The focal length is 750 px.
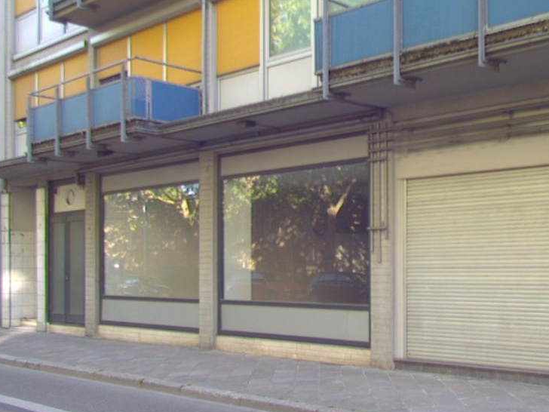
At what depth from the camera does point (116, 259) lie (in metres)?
16.5

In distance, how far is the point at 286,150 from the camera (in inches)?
477

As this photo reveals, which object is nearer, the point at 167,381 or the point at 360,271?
the point at 167,381

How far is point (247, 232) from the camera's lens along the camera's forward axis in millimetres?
13702

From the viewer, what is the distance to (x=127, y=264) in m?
16.7

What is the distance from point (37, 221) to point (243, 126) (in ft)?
27.8

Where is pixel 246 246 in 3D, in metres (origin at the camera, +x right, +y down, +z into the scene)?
(-0.47, 0.72, 13.74)

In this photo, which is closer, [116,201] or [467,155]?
[467,155]

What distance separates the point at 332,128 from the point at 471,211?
2656 mm

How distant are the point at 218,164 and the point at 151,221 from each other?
4264 mm

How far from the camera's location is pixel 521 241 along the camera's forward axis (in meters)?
8.90

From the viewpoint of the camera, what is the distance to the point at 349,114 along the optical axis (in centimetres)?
1096

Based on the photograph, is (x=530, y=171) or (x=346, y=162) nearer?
(x=530, y=171)

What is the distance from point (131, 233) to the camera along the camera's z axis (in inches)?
663

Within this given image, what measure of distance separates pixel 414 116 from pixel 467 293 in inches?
95.6

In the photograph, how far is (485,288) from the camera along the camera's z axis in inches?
366

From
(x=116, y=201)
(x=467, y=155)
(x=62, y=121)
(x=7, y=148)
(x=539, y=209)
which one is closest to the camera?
(x=539, y=209)

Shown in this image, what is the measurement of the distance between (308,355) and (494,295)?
3412 millimetres

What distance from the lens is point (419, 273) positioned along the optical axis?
394 inches

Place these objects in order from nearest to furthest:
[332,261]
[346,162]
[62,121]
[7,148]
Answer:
[346,162]
[62,121]
[7,148]
[332,261]

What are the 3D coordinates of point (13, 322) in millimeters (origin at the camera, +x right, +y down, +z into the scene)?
(-6374, 2817, 19190)

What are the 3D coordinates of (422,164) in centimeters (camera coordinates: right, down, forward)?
(201, -54, 1007)

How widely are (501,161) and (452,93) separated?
107cm
